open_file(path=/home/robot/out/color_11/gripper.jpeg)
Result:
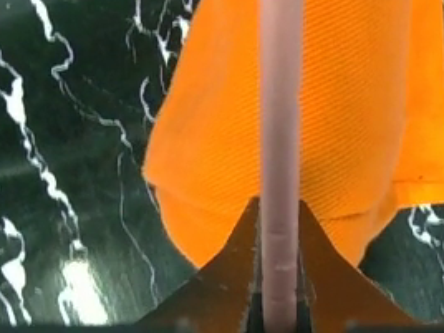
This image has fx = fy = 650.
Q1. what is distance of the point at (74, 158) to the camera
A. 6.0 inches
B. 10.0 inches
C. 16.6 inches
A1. C.

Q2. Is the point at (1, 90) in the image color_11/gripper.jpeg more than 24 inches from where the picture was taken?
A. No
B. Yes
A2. A.

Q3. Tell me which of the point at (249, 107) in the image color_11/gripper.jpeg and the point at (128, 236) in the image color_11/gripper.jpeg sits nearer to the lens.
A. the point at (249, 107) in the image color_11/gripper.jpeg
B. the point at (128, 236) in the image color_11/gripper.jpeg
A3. A.

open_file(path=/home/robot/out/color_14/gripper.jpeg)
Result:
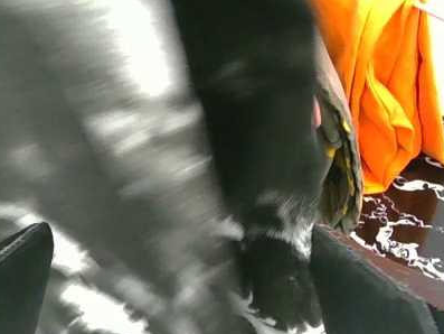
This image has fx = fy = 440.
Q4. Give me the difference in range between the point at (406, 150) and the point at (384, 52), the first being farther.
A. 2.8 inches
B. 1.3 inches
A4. A.

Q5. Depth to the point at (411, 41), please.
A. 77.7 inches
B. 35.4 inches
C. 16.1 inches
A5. C.

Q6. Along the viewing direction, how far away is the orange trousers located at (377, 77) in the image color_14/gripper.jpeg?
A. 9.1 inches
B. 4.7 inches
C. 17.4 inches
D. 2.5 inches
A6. C.

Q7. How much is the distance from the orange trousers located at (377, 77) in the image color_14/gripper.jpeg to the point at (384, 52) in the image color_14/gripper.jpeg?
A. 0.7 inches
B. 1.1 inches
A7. B.

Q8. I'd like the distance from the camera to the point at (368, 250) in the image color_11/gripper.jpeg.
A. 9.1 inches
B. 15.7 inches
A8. B.

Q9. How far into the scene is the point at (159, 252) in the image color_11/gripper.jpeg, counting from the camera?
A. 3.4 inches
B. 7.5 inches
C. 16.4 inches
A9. C.

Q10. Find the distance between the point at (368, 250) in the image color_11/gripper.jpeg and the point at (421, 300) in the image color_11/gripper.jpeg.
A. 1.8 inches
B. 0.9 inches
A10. A.

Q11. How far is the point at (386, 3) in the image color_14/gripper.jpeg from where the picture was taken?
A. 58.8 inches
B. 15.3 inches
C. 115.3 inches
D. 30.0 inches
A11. B.

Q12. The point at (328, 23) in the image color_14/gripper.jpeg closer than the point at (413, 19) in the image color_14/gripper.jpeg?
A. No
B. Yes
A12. A.

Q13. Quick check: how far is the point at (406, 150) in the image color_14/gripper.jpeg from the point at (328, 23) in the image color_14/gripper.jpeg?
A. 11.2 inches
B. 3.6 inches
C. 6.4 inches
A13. C.

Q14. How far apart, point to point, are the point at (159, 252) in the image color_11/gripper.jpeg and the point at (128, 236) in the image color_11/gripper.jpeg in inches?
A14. 0.9 inches

